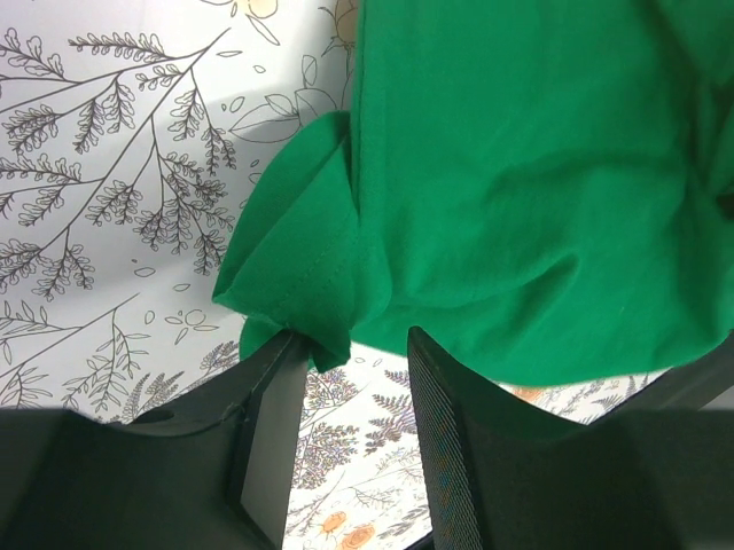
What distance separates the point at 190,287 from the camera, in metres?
The point at 190,287 sits 0.181 m from the camera.

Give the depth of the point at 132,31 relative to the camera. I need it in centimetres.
The depth of the point at 132,31 is 13.3 cm.

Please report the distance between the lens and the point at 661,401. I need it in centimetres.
Looking through the camera, the point at 661,401 is about 46.2 cm away.

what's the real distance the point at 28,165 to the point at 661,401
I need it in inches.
The vector from the point at 28,165 to the point at 661,401 has a length of 21.8 in.

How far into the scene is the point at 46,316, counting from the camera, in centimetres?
The depth of the point at 46,316 is 16.3 cm.

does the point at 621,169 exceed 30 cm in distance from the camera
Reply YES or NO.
NO

